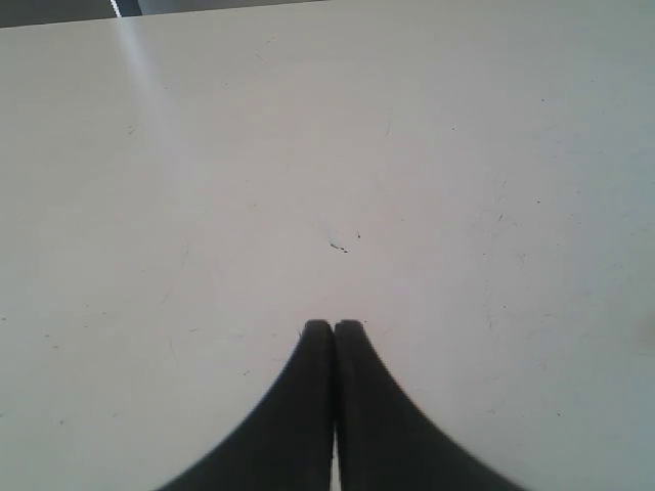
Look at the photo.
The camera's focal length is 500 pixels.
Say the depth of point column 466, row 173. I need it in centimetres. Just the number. 37.1
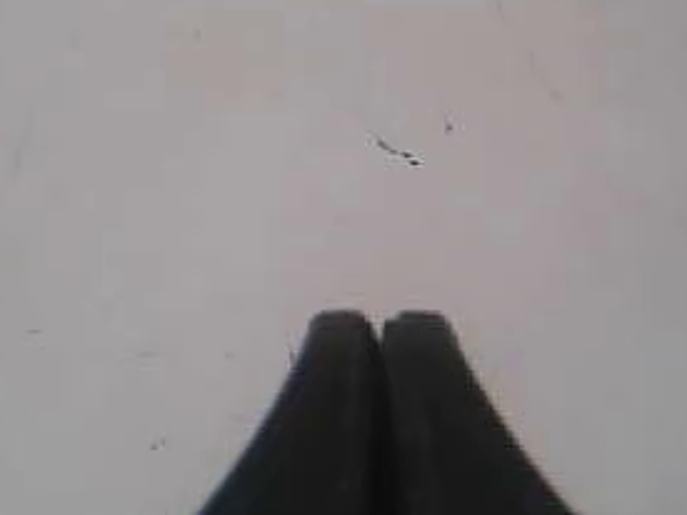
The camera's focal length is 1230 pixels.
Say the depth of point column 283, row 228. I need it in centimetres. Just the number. 31.1
